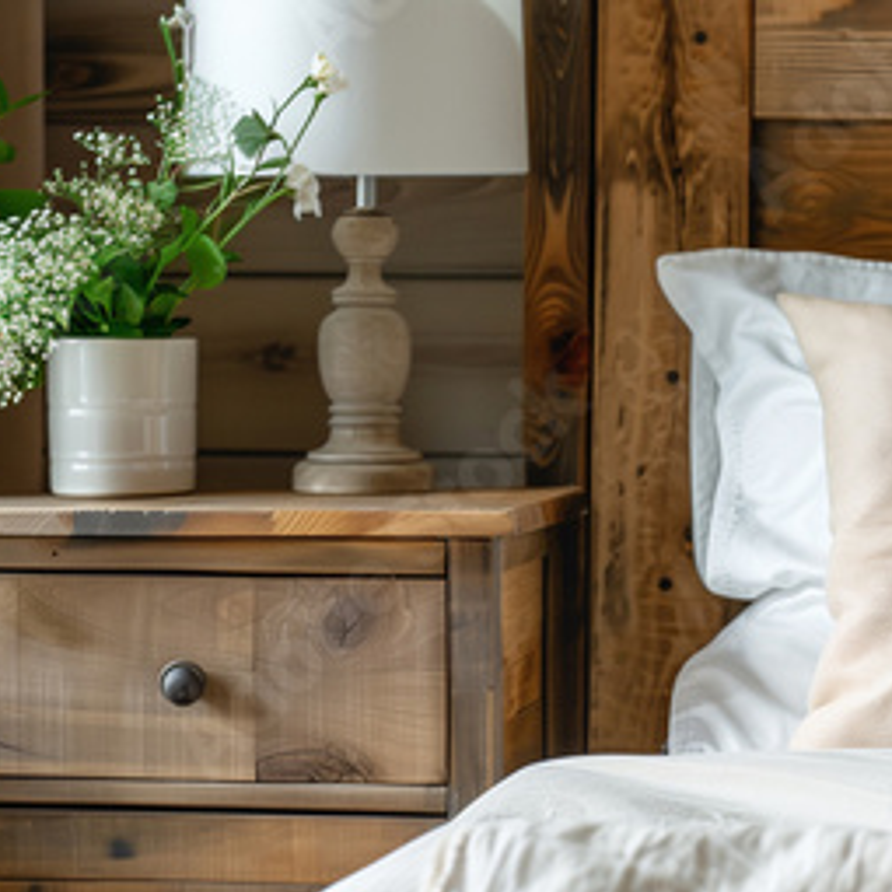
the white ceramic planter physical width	0.4 ft
